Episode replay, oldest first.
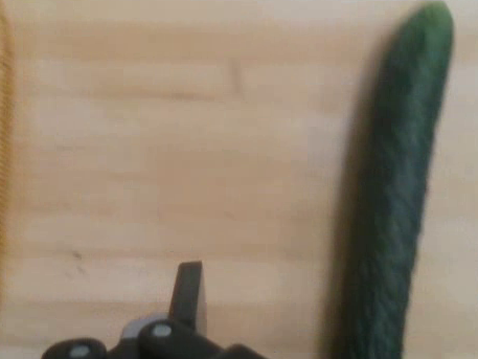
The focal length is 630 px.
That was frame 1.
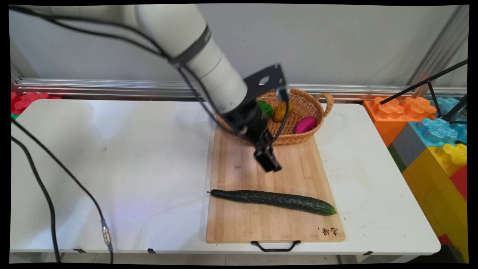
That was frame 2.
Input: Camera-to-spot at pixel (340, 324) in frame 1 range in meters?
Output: about 0.326 m
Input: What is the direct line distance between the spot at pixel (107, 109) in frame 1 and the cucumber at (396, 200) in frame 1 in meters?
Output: about 0.165 m
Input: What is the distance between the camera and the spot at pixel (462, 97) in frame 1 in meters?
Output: about 0.359 m
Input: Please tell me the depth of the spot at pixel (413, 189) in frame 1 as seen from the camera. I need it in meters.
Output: about 0.326 m
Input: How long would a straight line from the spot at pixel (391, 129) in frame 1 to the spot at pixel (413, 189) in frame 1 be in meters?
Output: about 0.034 m
